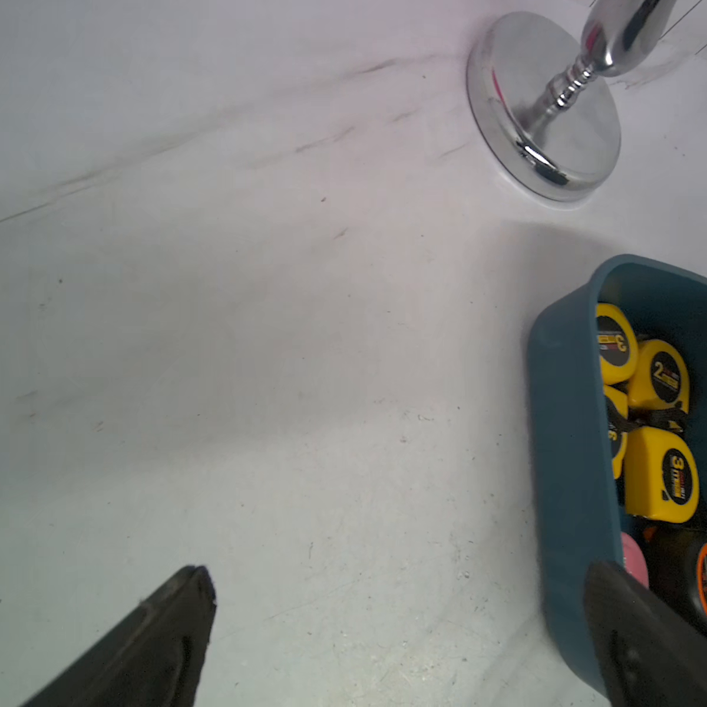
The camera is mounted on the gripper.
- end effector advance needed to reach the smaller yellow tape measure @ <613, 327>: 18.2 centimeters
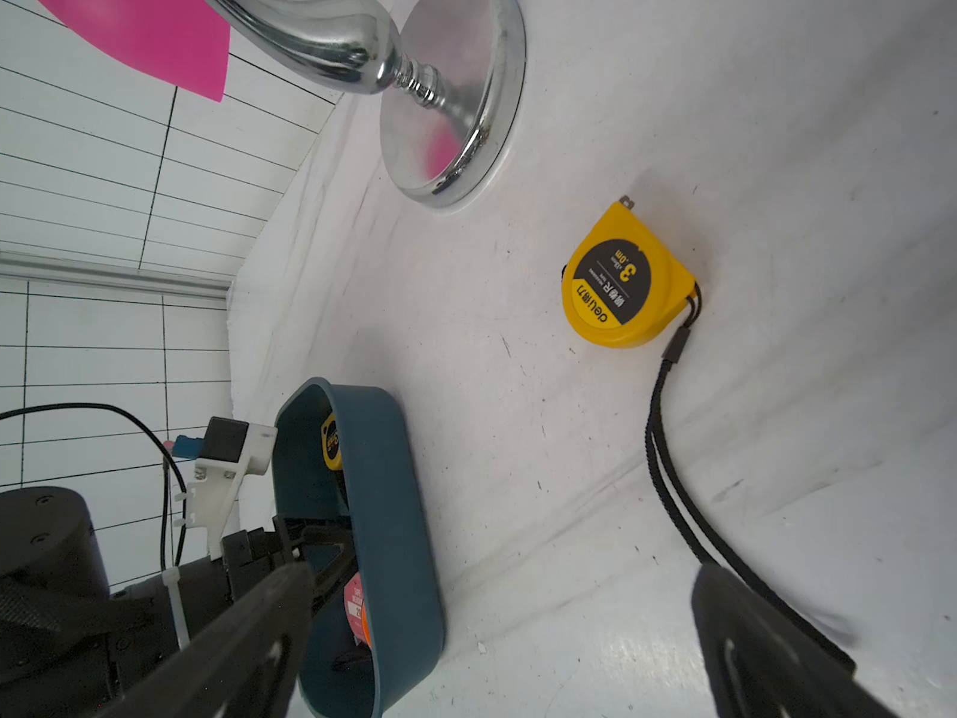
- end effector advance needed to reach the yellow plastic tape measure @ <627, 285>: 11.7 centimeters
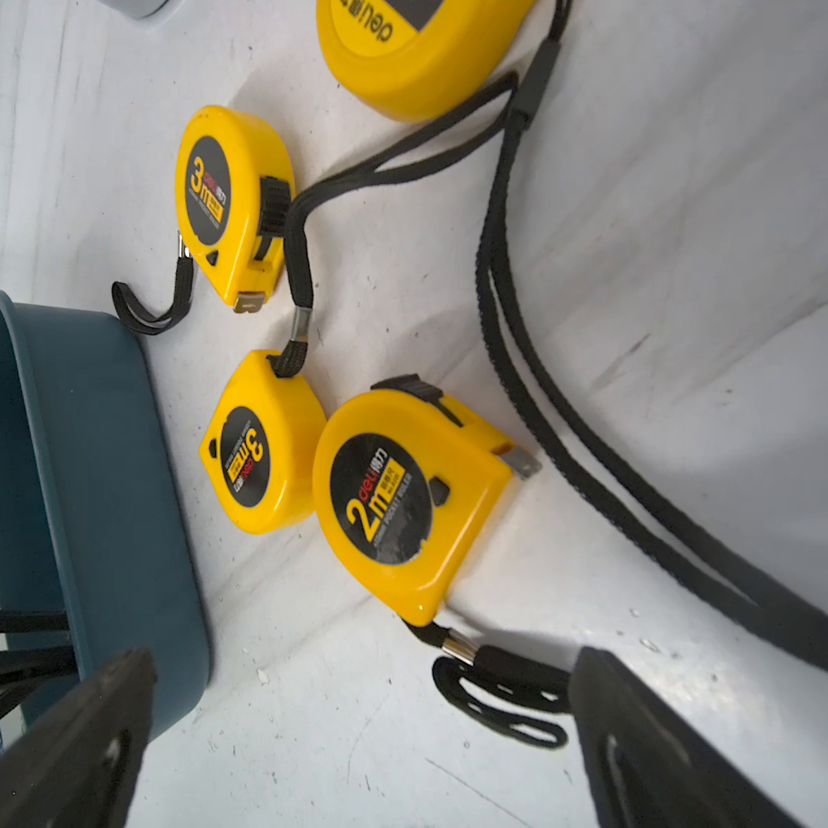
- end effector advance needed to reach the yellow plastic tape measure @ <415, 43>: 7.0 centimeters
